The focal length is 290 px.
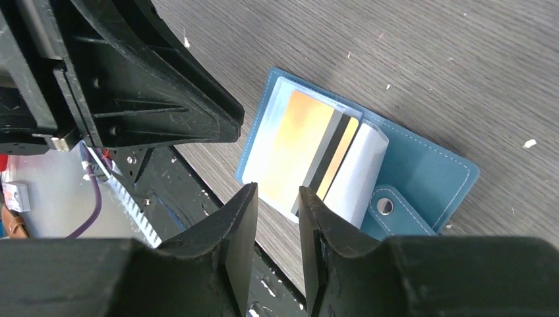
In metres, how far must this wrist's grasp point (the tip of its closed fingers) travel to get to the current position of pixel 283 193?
0.07

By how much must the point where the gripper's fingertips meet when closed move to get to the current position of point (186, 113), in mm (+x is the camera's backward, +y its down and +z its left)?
(-21, -44, 54)

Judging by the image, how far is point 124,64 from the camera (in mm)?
149

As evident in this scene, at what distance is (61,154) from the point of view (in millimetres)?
464

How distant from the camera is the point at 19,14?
0.12 meters

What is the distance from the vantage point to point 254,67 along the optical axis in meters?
0.24

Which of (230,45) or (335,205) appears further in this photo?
(230,45)

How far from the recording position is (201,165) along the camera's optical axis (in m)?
0.29

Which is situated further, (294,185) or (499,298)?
(294,185)

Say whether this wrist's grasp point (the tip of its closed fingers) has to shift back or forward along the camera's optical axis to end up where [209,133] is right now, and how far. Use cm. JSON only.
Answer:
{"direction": "forward", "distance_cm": 2.9}

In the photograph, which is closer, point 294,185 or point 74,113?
point 74,113

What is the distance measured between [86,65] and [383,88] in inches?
6.69

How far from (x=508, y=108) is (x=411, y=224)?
0.08m

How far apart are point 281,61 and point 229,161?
0.334 ft

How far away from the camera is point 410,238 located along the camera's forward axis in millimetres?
35

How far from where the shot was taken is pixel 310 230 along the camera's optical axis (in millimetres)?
93

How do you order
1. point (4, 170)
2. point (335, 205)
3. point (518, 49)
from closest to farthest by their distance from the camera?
point (518, 49) → point (335, 205) → point (4, 170)

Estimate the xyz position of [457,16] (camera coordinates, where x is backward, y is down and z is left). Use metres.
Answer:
(-0.158, -0.080, -0.099)

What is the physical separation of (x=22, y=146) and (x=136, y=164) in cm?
10.2

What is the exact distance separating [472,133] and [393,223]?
0.07 meters

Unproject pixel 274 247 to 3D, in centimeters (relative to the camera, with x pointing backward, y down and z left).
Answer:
(-25.2, 7.8, 0.6)

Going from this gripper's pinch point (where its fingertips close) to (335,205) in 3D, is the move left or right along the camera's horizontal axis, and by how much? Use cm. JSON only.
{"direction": "right", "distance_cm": 4.0}

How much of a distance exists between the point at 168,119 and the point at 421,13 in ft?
0.54

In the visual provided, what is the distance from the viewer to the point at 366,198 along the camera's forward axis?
0.18 m

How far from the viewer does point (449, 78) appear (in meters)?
0.16

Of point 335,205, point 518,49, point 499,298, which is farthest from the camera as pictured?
point 335,205

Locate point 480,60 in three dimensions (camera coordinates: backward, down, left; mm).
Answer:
(-155, -54, -110)
